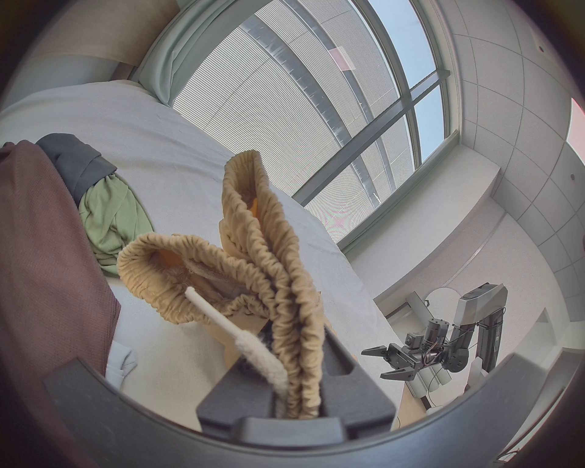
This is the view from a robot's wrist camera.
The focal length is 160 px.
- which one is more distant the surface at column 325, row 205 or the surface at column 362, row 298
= surface at column 325, row 205
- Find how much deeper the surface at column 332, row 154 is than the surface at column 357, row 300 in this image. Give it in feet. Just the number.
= 2.2
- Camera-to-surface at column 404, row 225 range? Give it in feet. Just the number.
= 5.8
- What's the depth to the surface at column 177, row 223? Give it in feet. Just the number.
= 0.8
